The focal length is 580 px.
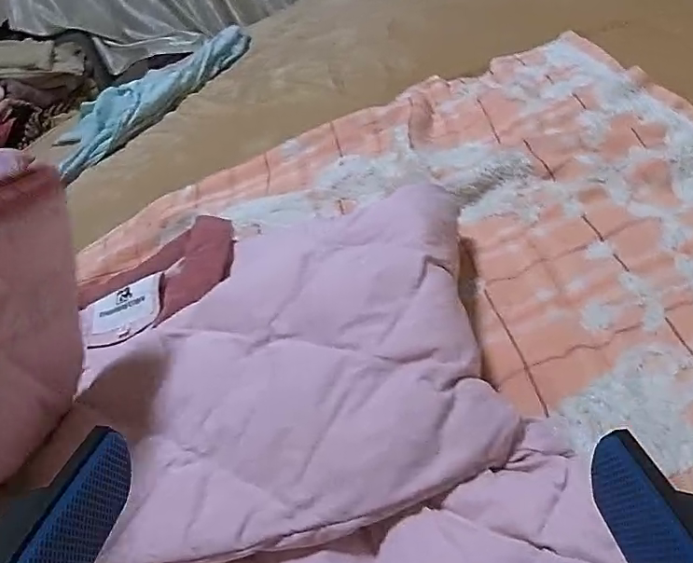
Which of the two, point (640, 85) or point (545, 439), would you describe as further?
point (640, 85)

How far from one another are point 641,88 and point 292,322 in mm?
359

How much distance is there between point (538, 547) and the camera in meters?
0.188

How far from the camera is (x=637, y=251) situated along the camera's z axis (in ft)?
0.996

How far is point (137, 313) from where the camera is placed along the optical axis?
18.51 inches

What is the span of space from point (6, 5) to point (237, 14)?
1166 millimetres

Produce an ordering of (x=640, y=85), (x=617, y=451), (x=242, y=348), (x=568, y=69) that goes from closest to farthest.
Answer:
(x=617, y=451)
(x=242, y=348)
(x=640, y=85)
(x=568, y=69)

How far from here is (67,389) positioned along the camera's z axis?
0.318 metres

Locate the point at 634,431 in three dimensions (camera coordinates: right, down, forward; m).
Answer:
(0.126, 0.066, 0.223)

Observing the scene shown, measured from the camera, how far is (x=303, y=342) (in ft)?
0.964

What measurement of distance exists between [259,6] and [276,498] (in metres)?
2.676

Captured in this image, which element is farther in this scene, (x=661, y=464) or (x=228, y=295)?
(x=228, y=295)

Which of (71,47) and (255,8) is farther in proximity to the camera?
(255,8)

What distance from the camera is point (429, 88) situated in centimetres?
57.6

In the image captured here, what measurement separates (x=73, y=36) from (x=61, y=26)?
163 mm

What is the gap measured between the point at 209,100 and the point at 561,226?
82.1 cm

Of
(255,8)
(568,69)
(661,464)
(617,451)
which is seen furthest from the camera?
(255,8)

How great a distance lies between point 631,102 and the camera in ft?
1.359

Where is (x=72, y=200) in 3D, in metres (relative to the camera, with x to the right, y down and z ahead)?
(-0.481, -0.140, 0.915)

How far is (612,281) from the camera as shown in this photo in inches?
11.66

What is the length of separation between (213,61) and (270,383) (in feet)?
3.477

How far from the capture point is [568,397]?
25.3 cm

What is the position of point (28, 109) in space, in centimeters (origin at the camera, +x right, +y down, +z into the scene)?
(-127.1, -68.0, 195.4)
